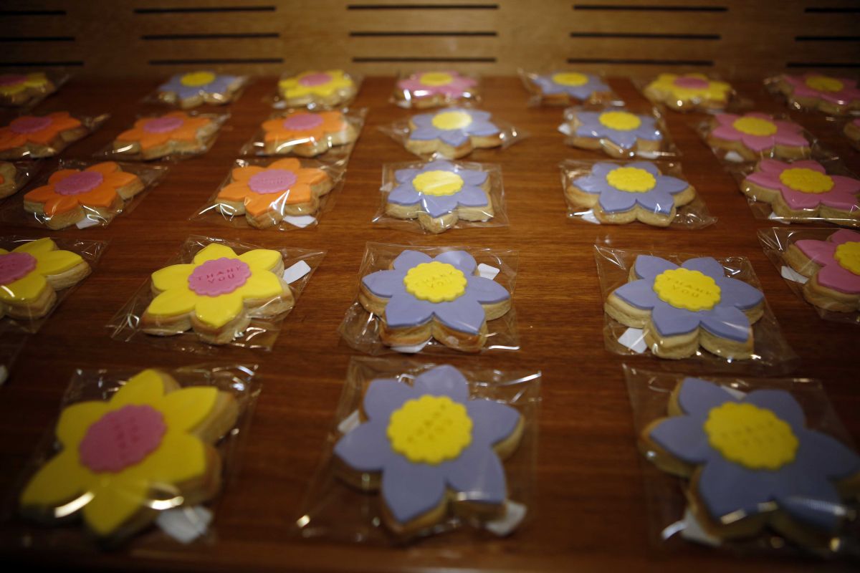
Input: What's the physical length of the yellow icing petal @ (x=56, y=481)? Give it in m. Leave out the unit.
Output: 0.027
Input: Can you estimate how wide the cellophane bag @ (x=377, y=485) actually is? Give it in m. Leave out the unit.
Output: 0.096
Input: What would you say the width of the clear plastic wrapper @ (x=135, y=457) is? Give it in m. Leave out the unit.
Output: 0.111
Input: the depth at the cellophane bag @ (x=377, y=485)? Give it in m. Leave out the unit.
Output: 0.266
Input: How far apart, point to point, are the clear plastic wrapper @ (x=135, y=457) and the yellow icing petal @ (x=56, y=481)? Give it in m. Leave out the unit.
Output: 0.029
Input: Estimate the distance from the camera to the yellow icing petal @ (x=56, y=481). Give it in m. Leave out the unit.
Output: 0.258
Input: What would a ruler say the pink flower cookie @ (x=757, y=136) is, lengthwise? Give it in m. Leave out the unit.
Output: 0.069
